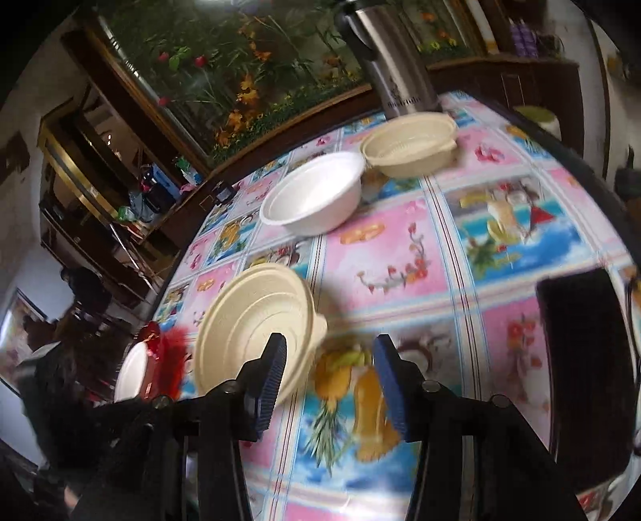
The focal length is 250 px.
Which is the far one, the red plate at (160,353) or the cream bowl at (257,325)? -> the red plate
From this vantage point, how far off is the white plate at (132,371)? -> 31.1 cm
Does the spot at pixel (432,215) sit beyond the 10 cm mark from the camera? True or false? -> true
Which object has the greater depth, the spot at pixel (464,381) or the spot at pixel (334,292)? -> the spot at pixel (334,292)
i need the depth for the spot at pixel (479,370) -> 13.6 cm
Can you tell how far the spot at pixel (438,158) is from the camera? -> 25.3 cm
Need depth of the spot at pixel (526,342) from the camera. -> 12.6 cm
Depth reading at the spot at pixel (175,276)? -> 53.3 cm
